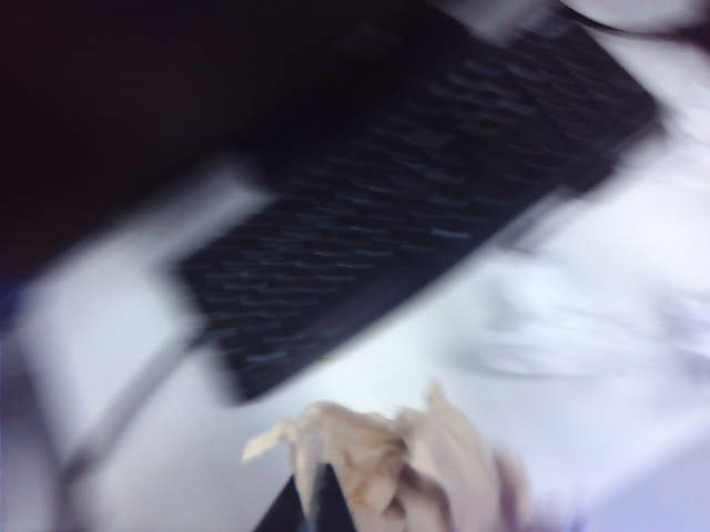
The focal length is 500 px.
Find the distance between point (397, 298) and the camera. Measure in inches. 16.2 inches
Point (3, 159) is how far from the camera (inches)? 10.6 inches
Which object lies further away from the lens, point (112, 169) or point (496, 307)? point (496, 307)
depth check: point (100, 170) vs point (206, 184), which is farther point (206, 184)
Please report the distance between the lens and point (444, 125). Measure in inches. 17.2 inches
